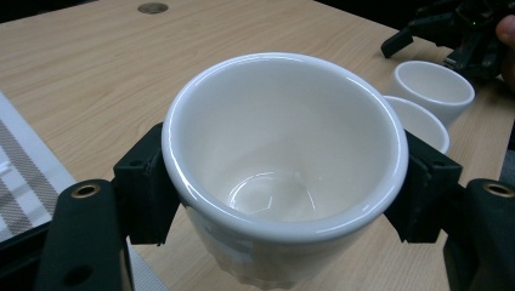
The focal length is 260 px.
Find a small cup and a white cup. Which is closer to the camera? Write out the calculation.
Small cup: pixel (420, 123), depth ≈ 18.7 cm
White cup: pixel (426, 83), depth ≈ 23.4 cm
Comparison: 18.7 < 23.4
Closer: small cup
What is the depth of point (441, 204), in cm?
7.6
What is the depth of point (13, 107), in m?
0.262
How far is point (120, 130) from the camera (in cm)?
25.0
